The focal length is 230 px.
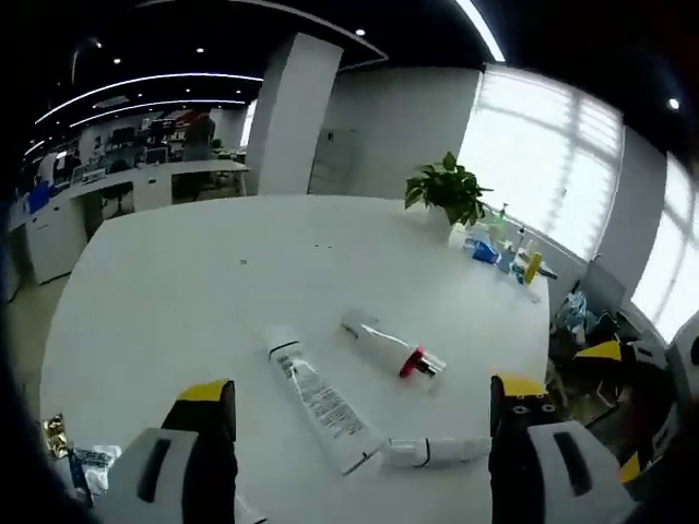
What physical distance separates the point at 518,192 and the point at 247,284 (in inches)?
93.13

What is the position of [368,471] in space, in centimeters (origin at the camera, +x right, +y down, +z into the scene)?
(0.8, 18.9, 16.5)

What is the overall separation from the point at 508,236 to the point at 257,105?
10.541 feet

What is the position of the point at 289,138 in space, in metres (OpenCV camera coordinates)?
(-0.788, -1.551, 2.175)

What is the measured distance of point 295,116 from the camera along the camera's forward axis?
6.716 feet

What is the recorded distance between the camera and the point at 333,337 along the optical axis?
0.322 m

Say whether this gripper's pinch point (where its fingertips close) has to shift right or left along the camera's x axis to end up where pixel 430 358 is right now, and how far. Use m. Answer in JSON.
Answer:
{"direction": "right", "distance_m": 0.093}

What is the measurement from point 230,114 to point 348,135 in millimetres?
3354

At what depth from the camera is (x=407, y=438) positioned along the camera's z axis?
8.05 inches

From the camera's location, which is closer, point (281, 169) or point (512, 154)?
point (512, 154)

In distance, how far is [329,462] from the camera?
0.166 meters

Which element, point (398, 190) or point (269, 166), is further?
point (398, 190)

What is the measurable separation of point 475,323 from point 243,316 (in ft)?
1.434

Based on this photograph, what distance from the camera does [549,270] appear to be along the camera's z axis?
3.470 ft

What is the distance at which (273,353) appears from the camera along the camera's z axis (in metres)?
0.254

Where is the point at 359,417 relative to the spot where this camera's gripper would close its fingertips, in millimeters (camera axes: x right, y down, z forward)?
(2, 105, 95)

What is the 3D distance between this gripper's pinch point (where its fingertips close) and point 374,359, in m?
0.189

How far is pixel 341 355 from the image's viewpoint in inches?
11.65

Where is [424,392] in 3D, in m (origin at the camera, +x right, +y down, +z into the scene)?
(0.084, 0.151, 0.266)

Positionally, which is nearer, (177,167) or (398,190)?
(177,167)

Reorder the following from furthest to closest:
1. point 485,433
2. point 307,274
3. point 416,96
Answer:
point 416,96
point 307,274
point 485,433

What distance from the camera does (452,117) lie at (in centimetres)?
194.4

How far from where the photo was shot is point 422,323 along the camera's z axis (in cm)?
39.7

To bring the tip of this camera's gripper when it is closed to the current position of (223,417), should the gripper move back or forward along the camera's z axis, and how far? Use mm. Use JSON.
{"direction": "back", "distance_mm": 59}

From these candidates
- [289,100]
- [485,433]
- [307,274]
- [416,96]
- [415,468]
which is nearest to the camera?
[415,468]

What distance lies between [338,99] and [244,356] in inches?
151.01

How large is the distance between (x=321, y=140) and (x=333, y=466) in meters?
3.839
